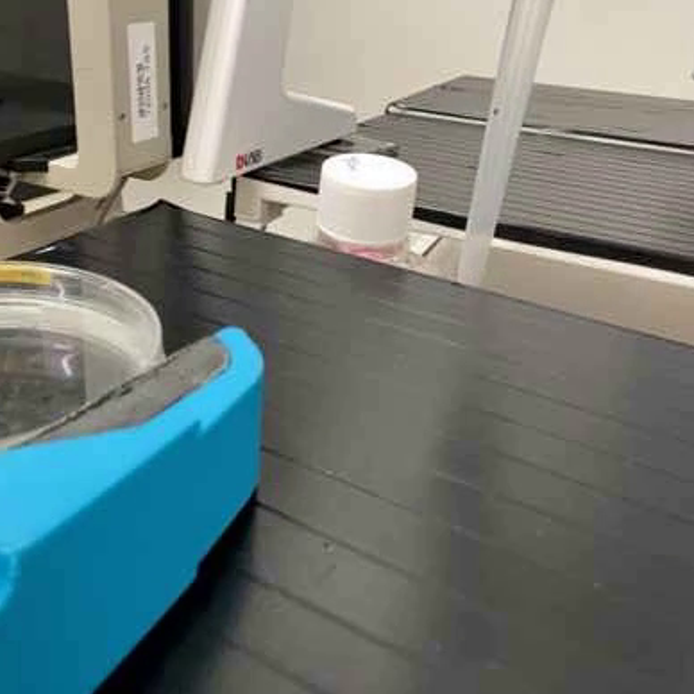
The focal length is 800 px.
The width across the white-capped bottle works out to 0.040 metres.
Relative to the camera, the white-capped bottle sits at a depth of 0.326 metres.
